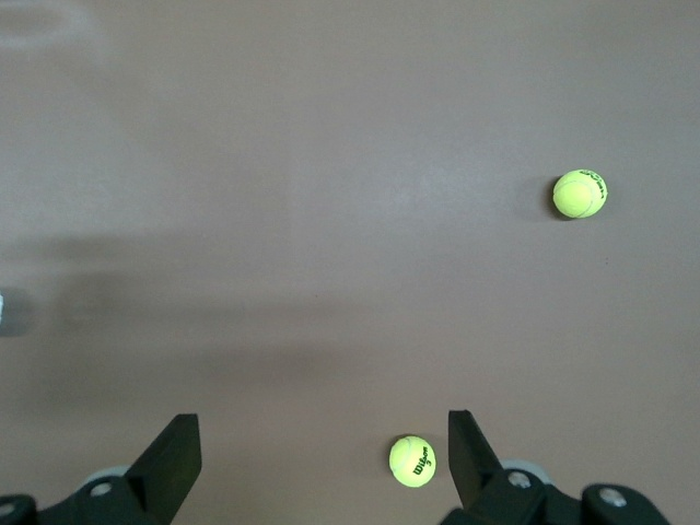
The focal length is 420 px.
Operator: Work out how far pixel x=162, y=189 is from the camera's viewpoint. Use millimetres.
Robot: ~639 millimetres
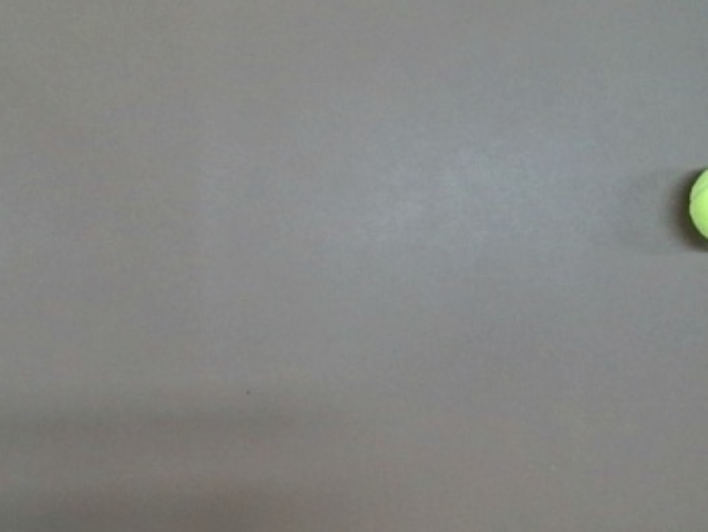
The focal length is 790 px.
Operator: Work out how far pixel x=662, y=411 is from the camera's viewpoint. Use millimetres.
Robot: ~634 millimetres
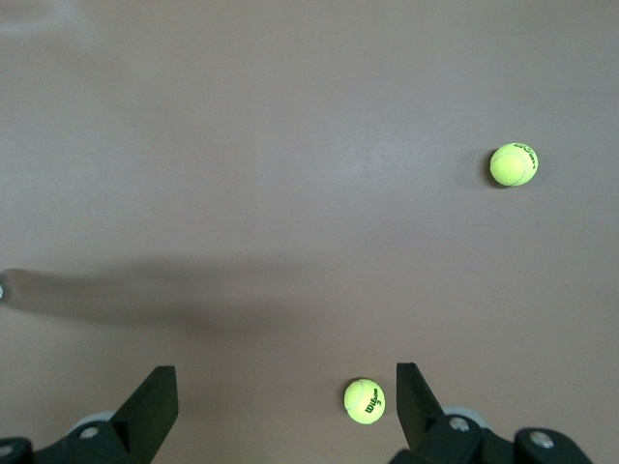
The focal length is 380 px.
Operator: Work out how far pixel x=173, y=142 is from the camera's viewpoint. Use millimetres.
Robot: ~630 millimetres
